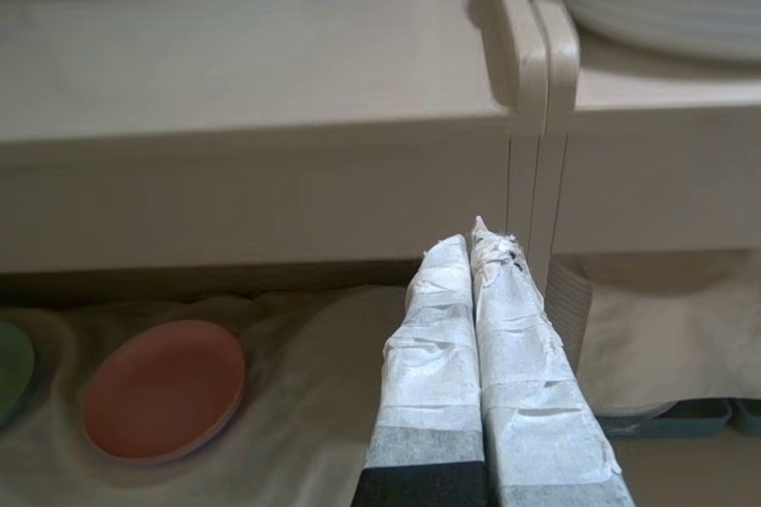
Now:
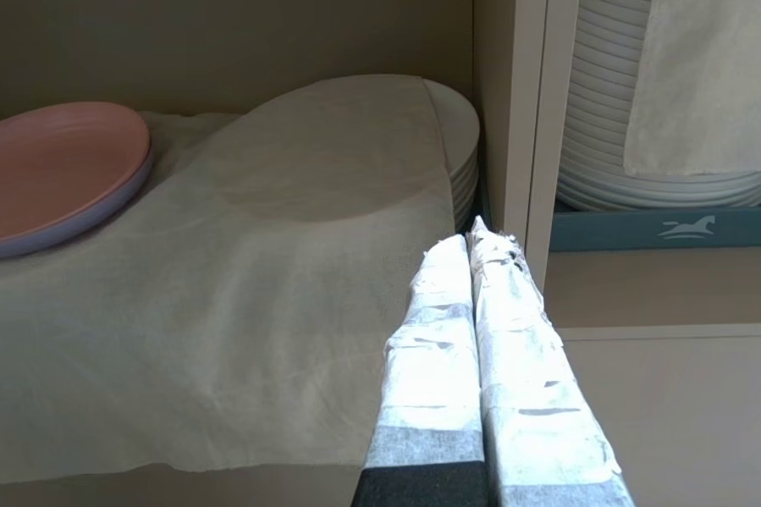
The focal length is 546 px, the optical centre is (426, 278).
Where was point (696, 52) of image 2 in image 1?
[616, 349]
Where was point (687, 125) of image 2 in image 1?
[613, 383]
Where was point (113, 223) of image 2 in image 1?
[228, 435]
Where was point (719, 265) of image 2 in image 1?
[641, 455]
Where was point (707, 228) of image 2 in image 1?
[634, 430]
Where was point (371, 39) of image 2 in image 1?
hidden
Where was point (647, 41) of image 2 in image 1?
[585, 340]
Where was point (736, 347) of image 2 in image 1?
out of view
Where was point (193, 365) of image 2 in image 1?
out of view
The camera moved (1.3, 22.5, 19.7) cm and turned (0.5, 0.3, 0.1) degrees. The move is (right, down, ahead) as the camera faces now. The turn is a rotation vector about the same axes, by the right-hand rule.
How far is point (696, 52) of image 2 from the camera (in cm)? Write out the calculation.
Match in image 1: (616, 349)
Lens distortion: small
Without the rotation = (616, 349) rotated by (-0.5, -0.3, -0.1) degrees = (613, 353)
Parallax in y = 353 - 52 = 301 px
Pixels from centre = 353 - 278 = 75 px
Depth = (focal length · move down - pixels from centre · move ahead) / parallax = (546 · 22.5 - 75 · 19.7) / 301 = (12285 - 1477.5) / 301 = 10807.5 / 301 = 35.9 cm
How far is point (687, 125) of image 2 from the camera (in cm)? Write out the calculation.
Match in image 1: (613, 383)
Lens distortion: small
Without the rotation = (613, 383) rotated by (-0.5, -0.3, -0.1) degrees = (610, 387)
Parallax in y = 387 - 125 = 262 px
Pixels from centre = 387 - 278 = 109 px
Depth = (focal length · move down - pixels from centre · move ahead) / parallax = (546 · 22.5 - 109 · 19.7) / 262 = (12285 - 2147.3) / 262 = 10137.7 / 262 = 38.7 cm
